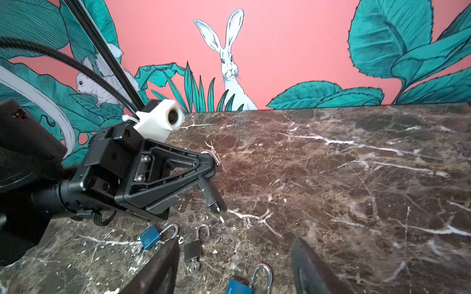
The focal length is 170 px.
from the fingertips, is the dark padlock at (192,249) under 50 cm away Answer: yep
